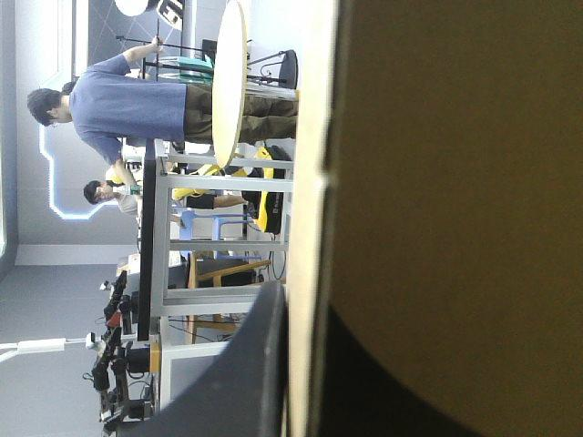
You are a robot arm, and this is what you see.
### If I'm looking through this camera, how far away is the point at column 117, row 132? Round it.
around 277 centimetres

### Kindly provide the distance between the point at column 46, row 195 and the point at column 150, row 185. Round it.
around 448 centimetres

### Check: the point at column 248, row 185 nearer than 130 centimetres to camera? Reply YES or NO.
NO

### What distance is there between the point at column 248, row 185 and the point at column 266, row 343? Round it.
around 200 centimetres

